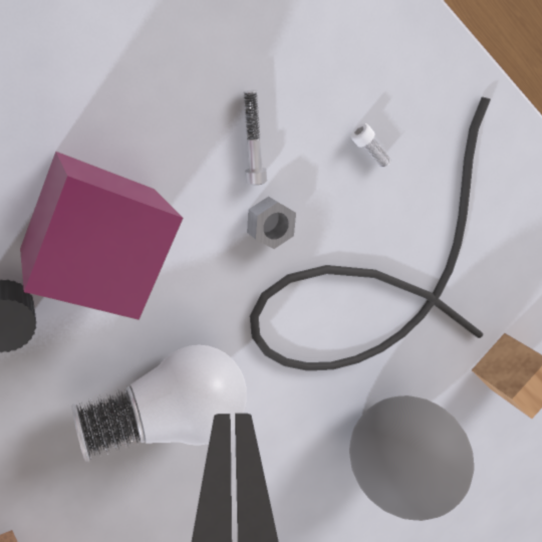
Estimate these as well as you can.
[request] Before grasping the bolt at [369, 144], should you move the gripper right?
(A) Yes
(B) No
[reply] (A)
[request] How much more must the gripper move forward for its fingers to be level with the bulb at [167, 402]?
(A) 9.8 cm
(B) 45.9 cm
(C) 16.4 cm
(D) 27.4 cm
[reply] (A)
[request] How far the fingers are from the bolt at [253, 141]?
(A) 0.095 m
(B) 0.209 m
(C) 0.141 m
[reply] (C)
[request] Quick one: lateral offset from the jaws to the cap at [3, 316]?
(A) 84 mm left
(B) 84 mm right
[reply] (A)
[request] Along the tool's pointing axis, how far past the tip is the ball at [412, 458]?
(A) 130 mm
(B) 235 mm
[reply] (A)
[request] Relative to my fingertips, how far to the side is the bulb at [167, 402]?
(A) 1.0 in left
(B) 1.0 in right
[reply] (A)
